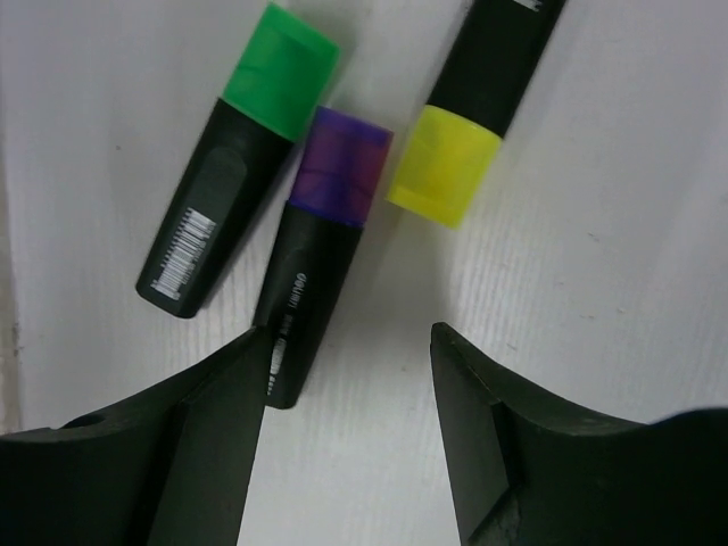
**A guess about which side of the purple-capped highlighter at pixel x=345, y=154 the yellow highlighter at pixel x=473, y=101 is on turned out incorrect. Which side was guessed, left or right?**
left

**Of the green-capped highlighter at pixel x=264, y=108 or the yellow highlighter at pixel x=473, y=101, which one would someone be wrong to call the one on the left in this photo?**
the yellow highlighter

